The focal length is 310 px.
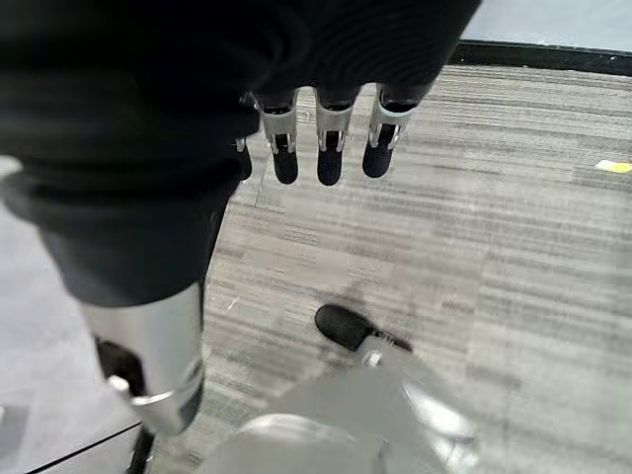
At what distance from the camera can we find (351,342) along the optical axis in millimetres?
567

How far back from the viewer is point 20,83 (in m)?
0.048

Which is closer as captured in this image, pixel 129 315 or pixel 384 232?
pixel 129 315

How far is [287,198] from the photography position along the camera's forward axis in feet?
2.265

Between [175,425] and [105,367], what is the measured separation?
0.149 feet

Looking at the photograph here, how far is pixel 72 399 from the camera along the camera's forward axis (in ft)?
1.578

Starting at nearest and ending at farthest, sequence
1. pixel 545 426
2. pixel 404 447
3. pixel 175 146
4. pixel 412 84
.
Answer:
pixel 175 146, pixel 412 84, pixel 404 447, pixel 545 426

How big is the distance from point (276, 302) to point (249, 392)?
0.631 ft

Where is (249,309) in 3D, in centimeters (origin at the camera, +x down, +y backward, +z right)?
(12.2, -67.3, -11.2)

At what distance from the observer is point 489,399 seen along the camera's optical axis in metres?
0.544

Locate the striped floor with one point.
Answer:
(473,227)

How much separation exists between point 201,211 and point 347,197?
60.3 centimetres

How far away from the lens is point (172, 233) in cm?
7.5

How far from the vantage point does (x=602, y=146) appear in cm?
55.3

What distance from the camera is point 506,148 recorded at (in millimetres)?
594

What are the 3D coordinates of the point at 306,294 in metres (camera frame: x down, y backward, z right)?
(0.087, -0.647, 0.011)

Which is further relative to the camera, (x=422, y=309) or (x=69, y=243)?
(x=422, y=309)

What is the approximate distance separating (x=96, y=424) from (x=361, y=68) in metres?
0.673
